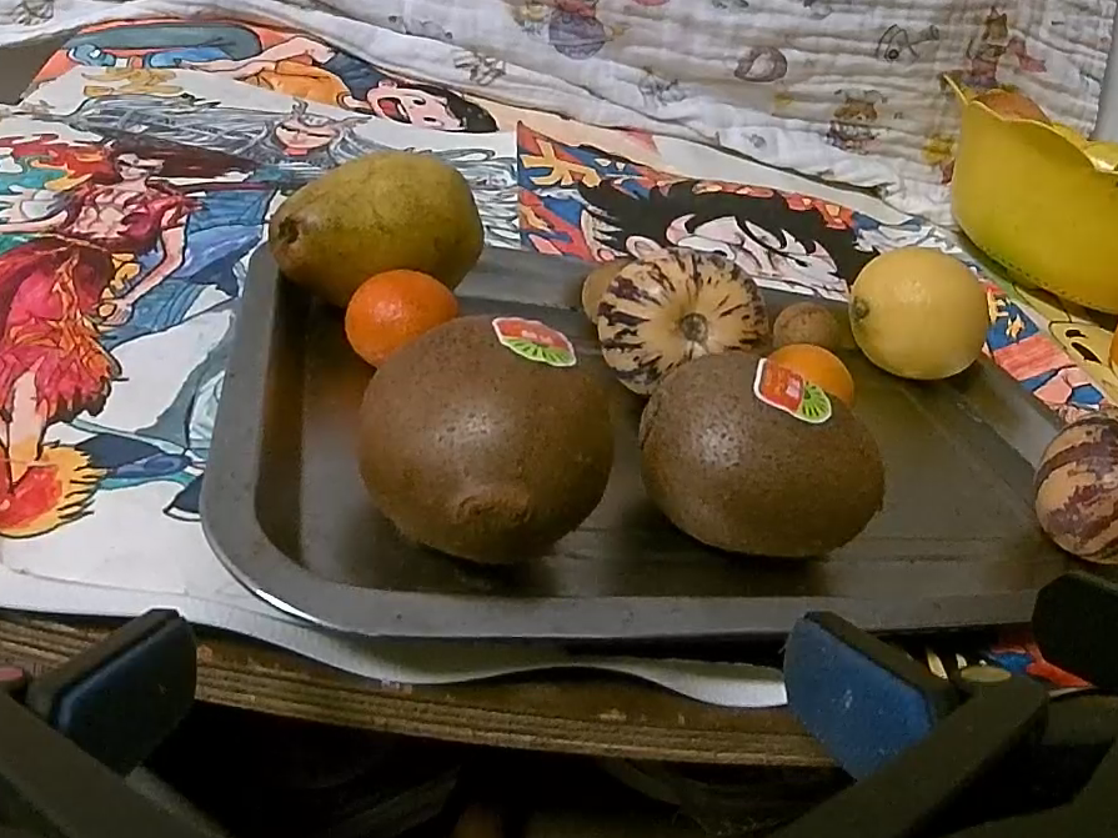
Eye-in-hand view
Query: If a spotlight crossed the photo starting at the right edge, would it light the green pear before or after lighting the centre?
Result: after
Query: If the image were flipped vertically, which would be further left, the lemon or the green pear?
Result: the green pear
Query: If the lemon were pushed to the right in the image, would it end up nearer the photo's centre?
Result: no
